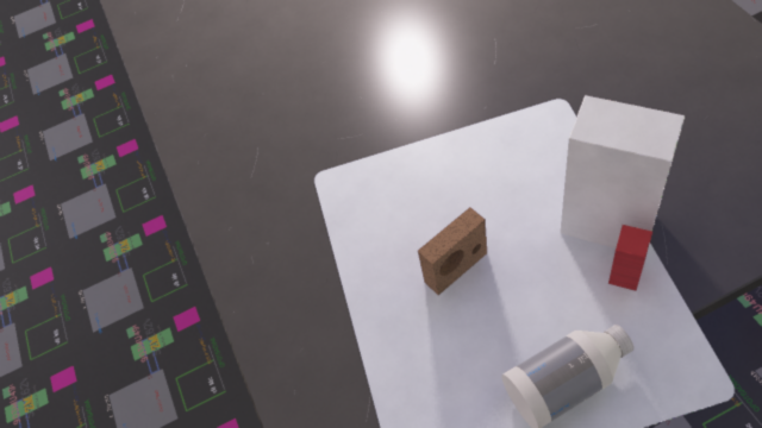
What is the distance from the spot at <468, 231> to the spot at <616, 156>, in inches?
6.7
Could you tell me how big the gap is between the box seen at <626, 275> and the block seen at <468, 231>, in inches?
5.3
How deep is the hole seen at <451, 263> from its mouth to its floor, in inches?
0.5
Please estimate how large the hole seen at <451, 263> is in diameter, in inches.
1.4
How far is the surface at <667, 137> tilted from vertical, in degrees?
90
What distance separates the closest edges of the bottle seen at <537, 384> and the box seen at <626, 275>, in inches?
2.4
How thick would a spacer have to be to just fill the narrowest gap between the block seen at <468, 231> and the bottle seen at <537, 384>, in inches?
5.0
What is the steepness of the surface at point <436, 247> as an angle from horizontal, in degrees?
0
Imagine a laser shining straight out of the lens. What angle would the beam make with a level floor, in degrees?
55
